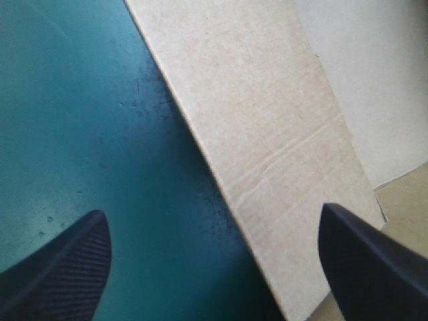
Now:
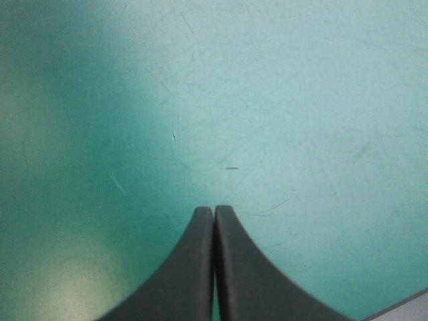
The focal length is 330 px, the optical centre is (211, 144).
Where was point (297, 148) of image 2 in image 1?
out of view
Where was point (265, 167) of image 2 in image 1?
out of view
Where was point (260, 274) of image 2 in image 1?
on the gripper
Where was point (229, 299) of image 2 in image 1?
on the gripper
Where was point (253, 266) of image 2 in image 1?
on the gripper
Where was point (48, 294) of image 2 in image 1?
out of view
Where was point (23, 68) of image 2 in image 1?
out of view
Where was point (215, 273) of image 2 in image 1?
on the gripper
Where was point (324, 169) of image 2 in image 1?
out of view
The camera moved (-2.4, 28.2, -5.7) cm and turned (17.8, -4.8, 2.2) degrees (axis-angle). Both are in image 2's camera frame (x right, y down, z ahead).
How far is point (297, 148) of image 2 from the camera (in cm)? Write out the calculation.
Same point in image 1: out of view, so can't triangulate
Depth ≈ 25.9 cm
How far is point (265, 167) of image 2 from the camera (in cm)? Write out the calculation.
Same point in image 1: out of view, so can't triangulate
Depth ≈ 25.5 cm
